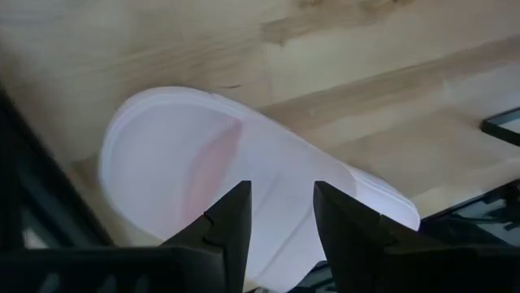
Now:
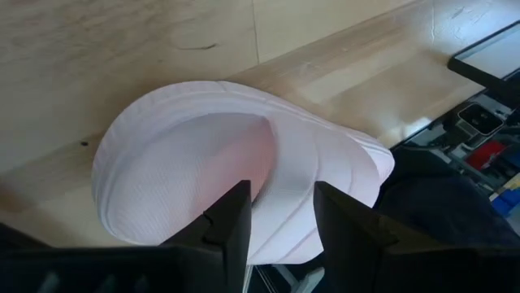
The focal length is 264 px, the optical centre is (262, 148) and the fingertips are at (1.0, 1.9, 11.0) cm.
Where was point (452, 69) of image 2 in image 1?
[488, 133]
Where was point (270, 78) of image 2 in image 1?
[283, 116]
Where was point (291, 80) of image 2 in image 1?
[302, 120]
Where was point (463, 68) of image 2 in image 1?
[504, 133]
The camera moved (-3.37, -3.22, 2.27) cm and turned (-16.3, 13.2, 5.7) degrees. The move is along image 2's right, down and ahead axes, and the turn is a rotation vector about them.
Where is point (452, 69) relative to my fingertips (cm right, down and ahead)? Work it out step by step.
Match in image 1: (488, 133)
Lens distortion: small
With the camera's turn undone = (488, 133) rotated by (16.3, -13.2, -5.7) degrees = (403, 44)
Disparity in x = 403 - 452 = -49 px
Pixels from centre = 403 - 262 = 141 px
Depth = (focal length · move right - pixels from centre · move ahead) / disparity = (264 · (-3.37) - 141 · 2.27) / (-49) = (-889.68 - 320.07) / (-49) = -1209.75 / (-49) = 24.7 cm
Right of the camera ≈ 18.1 cm
Down from the camera ≈ -7.5 cm
From the fingertips = (right, down, depth) - fingertips = (18.1, -7.5, 24.7) - (1.0, 1.9, 11.0) = (17.1, -9.4, 13.7) cm
Between the fingers? no
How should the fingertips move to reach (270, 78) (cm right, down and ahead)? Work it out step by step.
Match in image 1: (283, 116)
Lens distortion: small
With the camera's turn undone = (283, 116) rotated by (16.3, -13.2, -5.7) degrees = (213, 35)
Disparity in x = 213 - 270 = -57 px
Pixels from centre = 213 - 262 = -49 px
Depth = (focal length · move right - pixels from centre · move ahead) / disparity = (264 · (-3.37) - (-49) · 2.27) / (-57) = (-889.68 - (-111.23)) / (-57) = -778.45 / (-57) = 13.7 cm
Right of the camera = (x - centre x) · depth / focal length = (270 - 262) · 13.7 / 264 = 0.4 cm
Down from the camera = (y - centre y) · depth / focal length = (78 - 148) · 13.7 / 264 = -3.6 cm
From the fingertips = (right, down, depth) - fingertips = (0.4, -3.6, 13.7) - (1.0, 1.9, 11.0) = (-0.6, -5.5, 2.7) cm
Between the fingers? no
